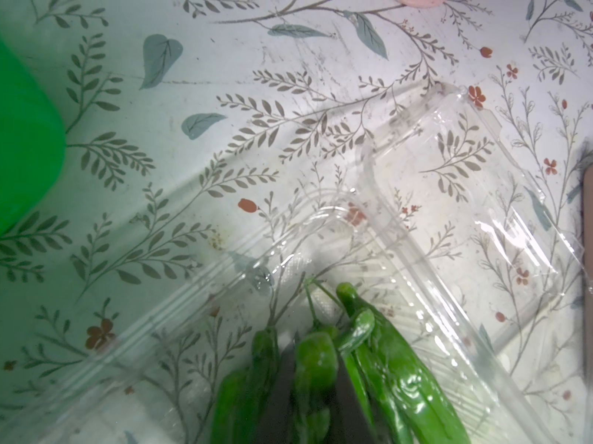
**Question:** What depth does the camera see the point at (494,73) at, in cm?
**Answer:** 18.2 cm

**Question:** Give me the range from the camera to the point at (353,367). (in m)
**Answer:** 0.107 m

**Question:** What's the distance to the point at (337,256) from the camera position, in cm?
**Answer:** 14.1 cm

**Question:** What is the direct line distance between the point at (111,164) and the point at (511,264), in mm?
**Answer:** 247 mm

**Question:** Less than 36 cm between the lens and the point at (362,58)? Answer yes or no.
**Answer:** yes

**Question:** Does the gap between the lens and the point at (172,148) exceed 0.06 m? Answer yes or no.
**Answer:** yes

